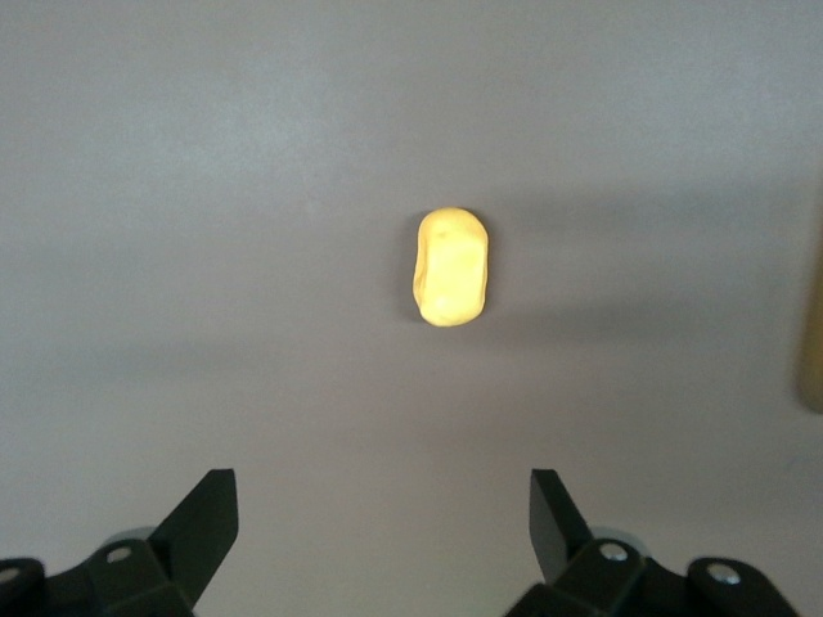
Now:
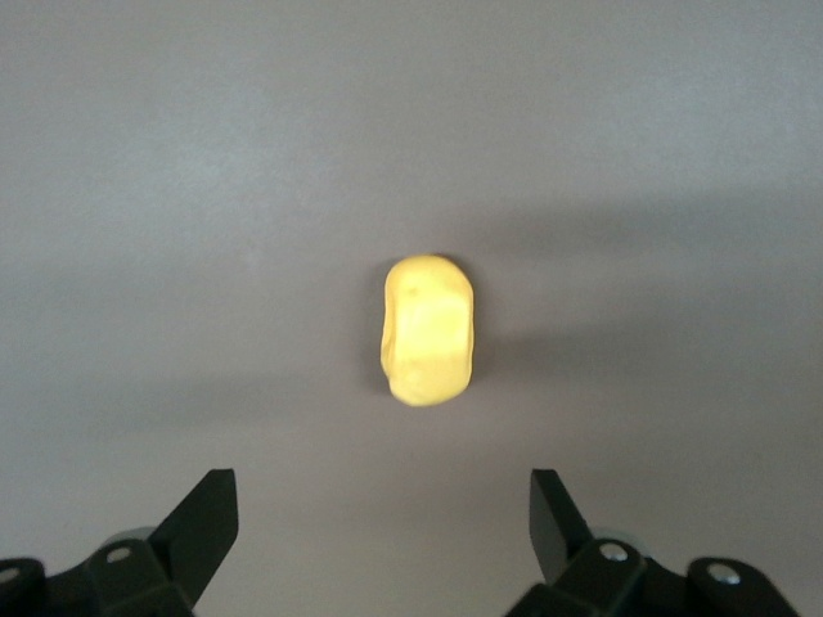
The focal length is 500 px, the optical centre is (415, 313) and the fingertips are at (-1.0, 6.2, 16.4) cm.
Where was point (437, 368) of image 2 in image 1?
[459, 294]
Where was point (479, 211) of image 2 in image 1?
[495, 175]
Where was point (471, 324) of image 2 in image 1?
[486, 262]
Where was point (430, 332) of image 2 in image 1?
[454, 266]
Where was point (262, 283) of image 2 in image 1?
[320, 227]
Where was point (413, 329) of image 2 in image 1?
[440, 264]
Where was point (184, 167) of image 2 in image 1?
[260, 133]
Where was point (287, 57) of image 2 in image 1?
[346, 46]
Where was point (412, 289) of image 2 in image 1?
[441, 233]
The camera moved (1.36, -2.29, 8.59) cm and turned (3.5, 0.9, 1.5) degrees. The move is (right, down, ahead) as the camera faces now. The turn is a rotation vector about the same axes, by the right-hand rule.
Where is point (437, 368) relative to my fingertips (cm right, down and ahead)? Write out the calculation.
Match in image 1: (459, 294)
Lens distortion: small
With the camera's turn undone = (459, 294) rotated by (-3.5, -0.9, -1.5) degrees = (451, 324)
Disparity in y = 324 - 368 = -44 px
Pixels from centre = 324 - 313 = 11 px
Depth = (focal length * move down - pixels from centre * move ahead) / disparity = (500 * (-2.29) - 11 * 8.59) / (-44) = (-1145 - 94.49) / (-44) = -1239.49 / (-44) = 28.2 cm
Right of the camera = (x - centre x) * depth / focal length = (437 - 415) * 28.2 / 500 = 1.2 cm
Down from the camera = (y - centre y) * depth / focal length = (368 - 313) * 28.2 / 500 = 3.1 cm
Offset = (right, down, depth) - fingertips = (1.2, 3.1, 28.2) - (-1.0, 6.2, 16.4) = (2.2, -3.1, 11.8) cm
Between the fingers? no
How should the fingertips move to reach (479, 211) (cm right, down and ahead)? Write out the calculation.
Match in image 1: (495, 175)
Lens distortion: small
With the camera's turn undone = (495, 175) rotated by (-3.5, -0.9, -1.5) degrees = (483, 206)
Disparity in y = 206 - 211 = -5 px, too small to triangulate
Depth ≈ 31.3 cm
Right of the camera = (x - centre x) * depth / focal length = (479 - 415) * 31.3 / 500 = 4.0 cm
Down from the camera = (y - centre y) * depth / focal length = (211 - 313) * 31.3 / 500 = -6.4 cm
Offset = (right, down, depth) - fingertips = (4.0, -6.4, 31.3) - (-1.0, 6.2, 16.4) = (5.0, -12.6, 14.9) cm
Between the fingers? no
